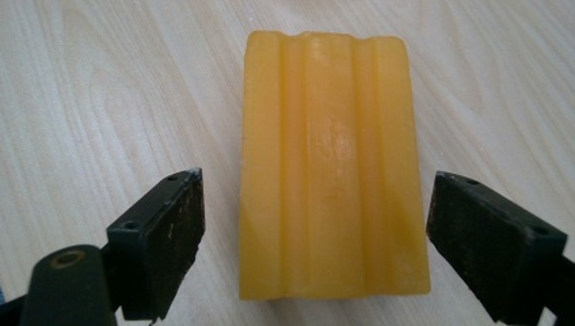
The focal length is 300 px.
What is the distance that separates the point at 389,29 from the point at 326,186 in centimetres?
10.6

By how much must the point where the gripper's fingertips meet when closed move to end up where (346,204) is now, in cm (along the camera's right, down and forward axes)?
(1.4, 0.9, 0.0)

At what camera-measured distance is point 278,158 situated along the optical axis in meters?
0.114

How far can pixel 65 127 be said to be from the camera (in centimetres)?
14.0

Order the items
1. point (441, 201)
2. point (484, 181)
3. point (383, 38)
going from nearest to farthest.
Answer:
point (441, 201), point (383, 38), point (484, 181)

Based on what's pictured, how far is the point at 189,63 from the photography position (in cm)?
15.1

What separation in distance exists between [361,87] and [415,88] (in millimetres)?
52

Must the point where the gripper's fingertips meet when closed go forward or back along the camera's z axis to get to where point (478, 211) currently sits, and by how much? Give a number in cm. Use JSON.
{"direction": "back", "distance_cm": 3.9}

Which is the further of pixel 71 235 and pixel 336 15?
pixel 336 15

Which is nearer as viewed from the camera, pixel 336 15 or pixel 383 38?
pixel 383 38

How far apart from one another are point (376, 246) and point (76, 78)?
16.0 cm

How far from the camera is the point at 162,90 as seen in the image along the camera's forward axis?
0.483ft

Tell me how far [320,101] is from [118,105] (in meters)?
0.099

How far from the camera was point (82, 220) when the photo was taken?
5.25 inches

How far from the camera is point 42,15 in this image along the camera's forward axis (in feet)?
0.491

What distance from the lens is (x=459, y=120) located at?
157 mm

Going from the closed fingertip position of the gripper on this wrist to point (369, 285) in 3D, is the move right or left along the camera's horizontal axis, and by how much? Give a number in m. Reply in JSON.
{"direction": "right", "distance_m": 0.022}

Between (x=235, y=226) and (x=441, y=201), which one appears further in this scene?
(x=235, y=226)

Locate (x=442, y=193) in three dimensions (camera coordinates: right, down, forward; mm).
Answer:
(46, 9, 86)

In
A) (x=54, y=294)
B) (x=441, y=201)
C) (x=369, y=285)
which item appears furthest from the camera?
(x=369, y=285)

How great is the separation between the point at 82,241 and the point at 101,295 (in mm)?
102

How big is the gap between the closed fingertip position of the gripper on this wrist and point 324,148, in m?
0.014

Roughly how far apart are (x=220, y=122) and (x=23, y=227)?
9.9 cm

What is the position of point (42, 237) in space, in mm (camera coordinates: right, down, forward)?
(-109, 33, 131)

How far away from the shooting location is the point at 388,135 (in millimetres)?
118

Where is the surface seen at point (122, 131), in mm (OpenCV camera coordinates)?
(-79, -15, 142)

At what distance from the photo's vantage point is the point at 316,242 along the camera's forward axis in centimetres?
10.9
